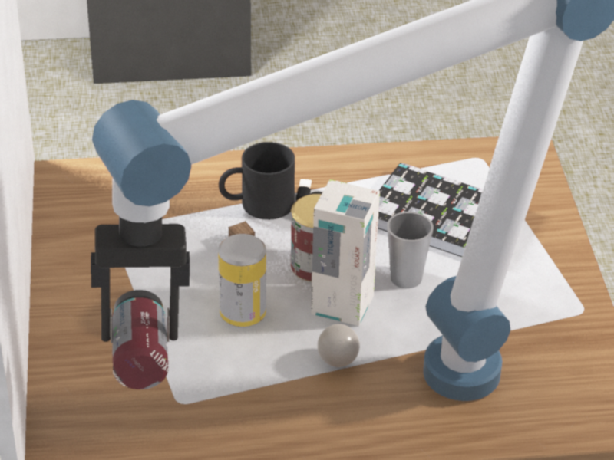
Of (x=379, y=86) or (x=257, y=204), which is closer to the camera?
(x=379, y=86)

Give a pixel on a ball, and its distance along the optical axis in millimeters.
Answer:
[338, 345], 2183 millimeters

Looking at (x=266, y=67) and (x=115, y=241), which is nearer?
(x=115, y=241)

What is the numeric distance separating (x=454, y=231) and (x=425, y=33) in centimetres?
66.2

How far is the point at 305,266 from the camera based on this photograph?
7.653 feet

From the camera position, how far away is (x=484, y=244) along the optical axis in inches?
80.51

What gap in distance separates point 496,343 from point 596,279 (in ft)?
0.99

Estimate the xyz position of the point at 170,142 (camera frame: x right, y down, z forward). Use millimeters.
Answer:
(-142, -91, 1696)

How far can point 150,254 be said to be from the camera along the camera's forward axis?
179.0cm

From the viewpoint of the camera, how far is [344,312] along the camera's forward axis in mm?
2275

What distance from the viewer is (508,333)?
2.13 meters

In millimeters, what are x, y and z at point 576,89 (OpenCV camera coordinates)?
(716, -375, 4341)

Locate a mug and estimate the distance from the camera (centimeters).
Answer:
(264, 180), 241.0 centimeters

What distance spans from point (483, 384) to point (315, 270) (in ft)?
0.92

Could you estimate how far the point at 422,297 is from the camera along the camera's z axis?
2331mm

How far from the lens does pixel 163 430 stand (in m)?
2.13

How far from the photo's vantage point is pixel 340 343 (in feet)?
7.16

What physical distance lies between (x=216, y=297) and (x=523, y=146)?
1.870 feet
